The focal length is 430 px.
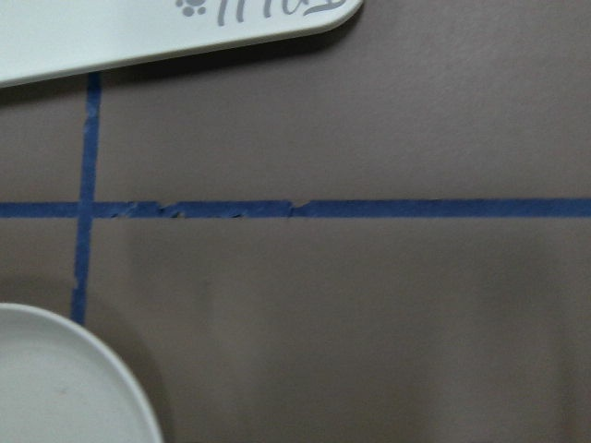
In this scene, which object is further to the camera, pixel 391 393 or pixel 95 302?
pixel 95 302

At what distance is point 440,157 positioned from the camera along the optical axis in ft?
0.750

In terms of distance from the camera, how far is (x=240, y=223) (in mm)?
250

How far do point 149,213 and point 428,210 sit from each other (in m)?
0.162

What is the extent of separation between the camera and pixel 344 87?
24.1 centimetres

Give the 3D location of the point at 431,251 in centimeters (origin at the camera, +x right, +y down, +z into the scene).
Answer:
(7.2, 1.7, 22.8)

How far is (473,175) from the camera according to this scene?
8.82 inches

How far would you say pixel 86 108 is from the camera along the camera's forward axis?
0.272 metres

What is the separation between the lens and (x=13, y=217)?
0.272 metres

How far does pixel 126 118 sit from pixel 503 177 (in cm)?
22.3

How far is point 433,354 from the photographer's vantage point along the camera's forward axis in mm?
224

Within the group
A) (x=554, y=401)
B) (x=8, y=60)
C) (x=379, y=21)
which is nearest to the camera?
(x=554, y=401)

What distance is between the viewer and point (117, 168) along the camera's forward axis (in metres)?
0.265

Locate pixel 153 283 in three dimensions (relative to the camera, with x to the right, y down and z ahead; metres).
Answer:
(-0.084, 0.038, 0.251)

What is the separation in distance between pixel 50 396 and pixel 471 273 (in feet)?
0.831

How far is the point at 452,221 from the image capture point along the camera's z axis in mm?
228

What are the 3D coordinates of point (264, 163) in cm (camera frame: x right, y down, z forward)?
(-1.9, -3.3, 25.0)

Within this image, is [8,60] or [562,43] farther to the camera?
[8,60]

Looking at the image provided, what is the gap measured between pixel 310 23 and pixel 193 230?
137mm

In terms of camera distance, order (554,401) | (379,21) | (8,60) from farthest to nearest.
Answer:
(8,60) → (379,21) → (554,401)

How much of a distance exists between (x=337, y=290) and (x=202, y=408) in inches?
4.04

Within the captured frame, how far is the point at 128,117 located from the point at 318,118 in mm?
119
